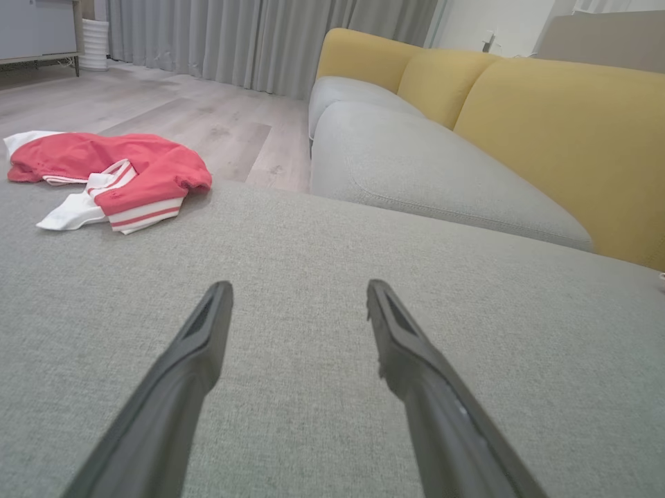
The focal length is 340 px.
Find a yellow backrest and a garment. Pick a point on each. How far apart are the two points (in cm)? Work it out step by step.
Yellow backrest: pixel (619, 137), depth: about 72.3 cm
Garment: pixel (151, 170), depth: about 33.3 cm
Offset in the image plane: about 88.4 cm
Depth offset = 72.3 - 33.3 = 39.0 cm
Straight-line distance = sqrt(offset in the image plane^2 + depth offset^2) = sqrt(88.4^2 + 39.0^2) = 96.6 cm
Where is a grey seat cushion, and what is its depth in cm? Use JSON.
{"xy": [395, 163], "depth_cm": 73.1}
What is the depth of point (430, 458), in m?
0.07
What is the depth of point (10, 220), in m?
0.29
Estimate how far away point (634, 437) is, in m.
0.21
